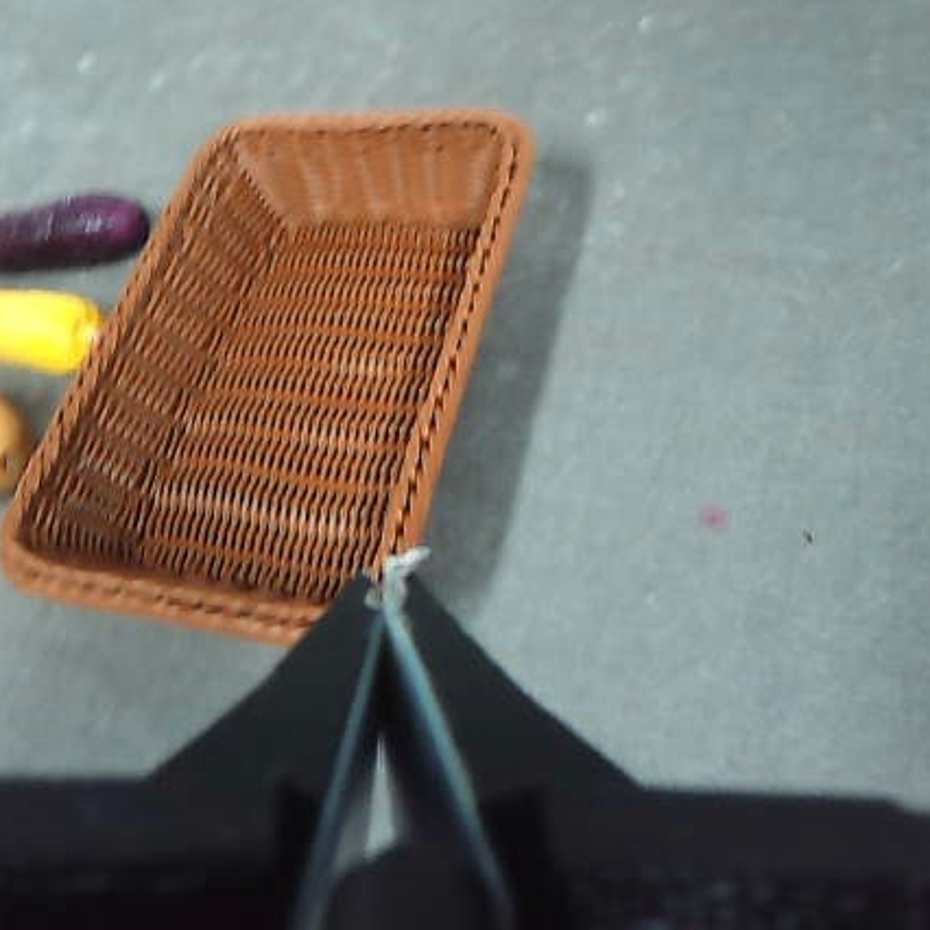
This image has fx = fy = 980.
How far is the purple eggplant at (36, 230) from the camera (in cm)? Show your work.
Actual span ≈ 3.7 cm
Opposite edges: (35, 207), (40, 268)
Apparent span = √((40 - 35)² + (268 - 207)²) = 61 px
Depth = focal length · actual span / apparent span = 980 · 3.7 / 61 = 59.4 cm
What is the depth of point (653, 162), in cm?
53.1
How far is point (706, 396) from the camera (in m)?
0.446
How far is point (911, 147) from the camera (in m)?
0.491
